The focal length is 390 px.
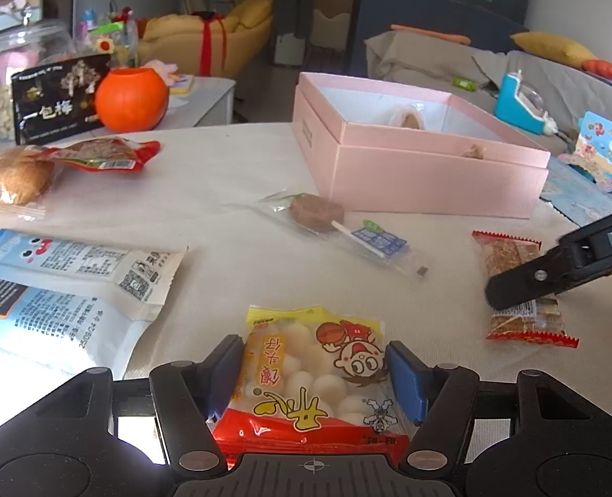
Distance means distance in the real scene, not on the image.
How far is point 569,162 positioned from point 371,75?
1332 mm

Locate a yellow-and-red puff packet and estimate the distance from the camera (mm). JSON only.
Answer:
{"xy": [311, 379], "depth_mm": 129}

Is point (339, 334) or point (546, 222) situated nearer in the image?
point (339, 334)

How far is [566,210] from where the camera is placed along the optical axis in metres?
0.570

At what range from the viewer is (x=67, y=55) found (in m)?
0.636

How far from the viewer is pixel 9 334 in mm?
131

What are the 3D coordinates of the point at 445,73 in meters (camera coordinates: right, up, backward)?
(0.670, 0.849, -1.641)

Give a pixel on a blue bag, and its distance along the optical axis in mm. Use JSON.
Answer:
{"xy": [53, 297], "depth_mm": 151}

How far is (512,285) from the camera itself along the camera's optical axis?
17.6 centimetres

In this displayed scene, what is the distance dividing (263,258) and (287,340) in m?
0.086

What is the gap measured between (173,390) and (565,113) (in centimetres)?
161.8

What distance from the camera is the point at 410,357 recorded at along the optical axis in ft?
0.380

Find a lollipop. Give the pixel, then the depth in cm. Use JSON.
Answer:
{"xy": [337, 224], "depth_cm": 24.9}

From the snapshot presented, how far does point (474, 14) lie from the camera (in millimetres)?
1643

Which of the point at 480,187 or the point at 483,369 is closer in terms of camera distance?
the point at 483,369

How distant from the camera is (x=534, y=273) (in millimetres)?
163

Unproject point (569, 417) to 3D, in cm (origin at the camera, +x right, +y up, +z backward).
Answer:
(6.0, -3.8, -6.7)

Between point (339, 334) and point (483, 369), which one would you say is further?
point (483, 369)

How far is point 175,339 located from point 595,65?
169.9 centimetres

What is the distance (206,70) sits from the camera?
177.4cm
